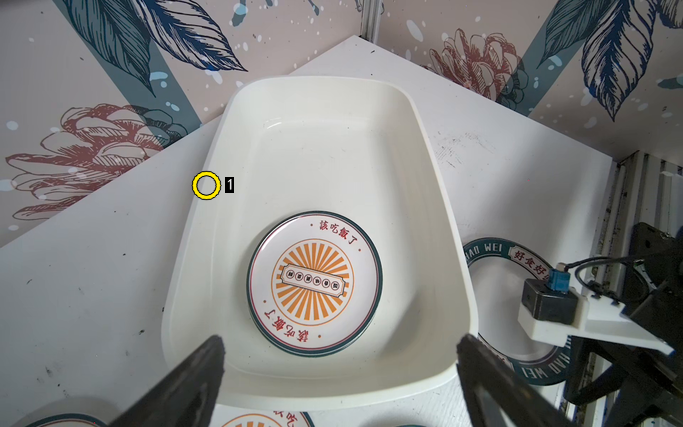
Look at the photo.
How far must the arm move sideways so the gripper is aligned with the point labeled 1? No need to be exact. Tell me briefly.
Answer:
17 cm left, approximately.
